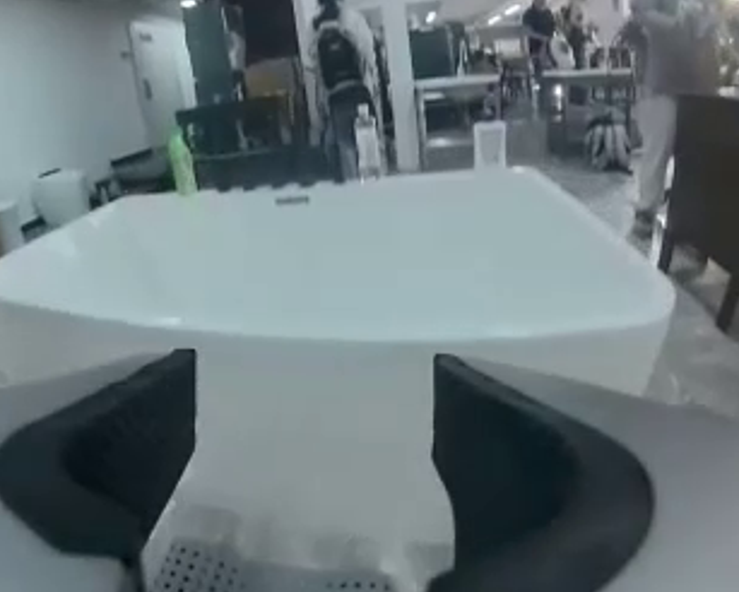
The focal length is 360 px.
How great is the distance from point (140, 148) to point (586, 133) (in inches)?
199.50

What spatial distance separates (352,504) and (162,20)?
612.2 cm

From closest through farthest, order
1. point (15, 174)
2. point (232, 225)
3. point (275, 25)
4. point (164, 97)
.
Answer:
point (232, 225) → point (15, 174) → point (275, 25) → point (164, 97)

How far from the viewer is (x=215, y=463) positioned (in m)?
0.672

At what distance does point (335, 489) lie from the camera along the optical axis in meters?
0.656

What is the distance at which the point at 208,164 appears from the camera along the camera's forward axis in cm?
312.4

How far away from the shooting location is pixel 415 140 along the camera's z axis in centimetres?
299.0

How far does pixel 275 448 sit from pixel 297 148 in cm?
292.5

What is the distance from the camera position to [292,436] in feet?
1.921

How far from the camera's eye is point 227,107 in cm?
260.3

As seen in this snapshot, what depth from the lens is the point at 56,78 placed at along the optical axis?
242.2cm

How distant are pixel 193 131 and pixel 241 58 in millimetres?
929

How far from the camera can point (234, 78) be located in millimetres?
2923

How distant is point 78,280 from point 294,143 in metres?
2.782

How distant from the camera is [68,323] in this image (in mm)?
538

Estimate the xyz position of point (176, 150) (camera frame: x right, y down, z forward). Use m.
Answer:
(-0.635, -0.452, 1.018)

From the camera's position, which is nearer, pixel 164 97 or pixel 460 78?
pixel 460 78

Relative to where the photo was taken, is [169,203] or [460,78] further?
[460,78]

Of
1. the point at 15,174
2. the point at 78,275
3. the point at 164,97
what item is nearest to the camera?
the point at 78,275

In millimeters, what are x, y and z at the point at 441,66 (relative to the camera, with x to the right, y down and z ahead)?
(713, -1991, 2795)

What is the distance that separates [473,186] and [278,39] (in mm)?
3527

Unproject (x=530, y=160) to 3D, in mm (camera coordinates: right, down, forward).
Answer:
(1420, -1087, 2889)
